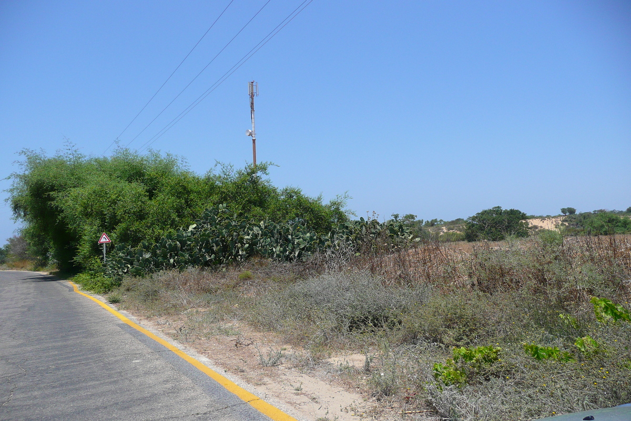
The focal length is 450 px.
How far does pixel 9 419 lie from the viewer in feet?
15.0

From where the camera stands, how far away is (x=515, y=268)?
772 cm

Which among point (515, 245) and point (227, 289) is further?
point (227, 289)

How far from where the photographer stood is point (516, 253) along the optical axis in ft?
26.5

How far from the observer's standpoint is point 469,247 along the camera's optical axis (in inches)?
384

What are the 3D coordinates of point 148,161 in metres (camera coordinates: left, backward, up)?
(10.98, -29.28, 3.20)

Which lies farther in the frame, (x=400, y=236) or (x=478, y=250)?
(x=400, y=236)

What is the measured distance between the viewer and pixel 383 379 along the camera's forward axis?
5004 millimetres

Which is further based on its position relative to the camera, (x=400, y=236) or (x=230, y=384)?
(x=400, y=236)

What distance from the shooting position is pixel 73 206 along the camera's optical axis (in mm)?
25297

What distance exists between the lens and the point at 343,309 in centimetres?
790

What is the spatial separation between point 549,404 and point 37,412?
5068 millimetres

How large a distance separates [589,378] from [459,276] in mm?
4753

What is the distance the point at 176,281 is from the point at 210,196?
7531 mm

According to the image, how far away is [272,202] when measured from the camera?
20.6m

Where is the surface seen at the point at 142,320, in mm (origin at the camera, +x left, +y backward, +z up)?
(4146, -10688, -2644)

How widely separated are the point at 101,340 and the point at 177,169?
22.5 m

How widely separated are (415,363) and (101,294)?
1576 cm

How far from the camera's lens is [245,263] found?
15.5 m

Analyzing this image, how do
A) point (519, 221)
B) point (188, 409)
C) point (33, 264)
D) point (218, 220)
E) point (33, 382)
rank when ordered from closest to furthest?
1. point (188, 409)
2. point (33, 382)
3. point (519, 221)
4. point (218, 220)
5. point (33, 264)

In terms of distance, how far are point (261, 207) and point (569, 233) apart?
47.9 ft

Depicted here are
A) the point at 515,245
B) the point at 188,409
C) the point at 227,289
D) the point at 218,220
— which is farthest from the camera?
the point at 218,220

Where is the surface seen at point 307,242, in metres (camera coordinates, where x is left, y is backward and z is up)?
(0.25, -14.85, -1.08)
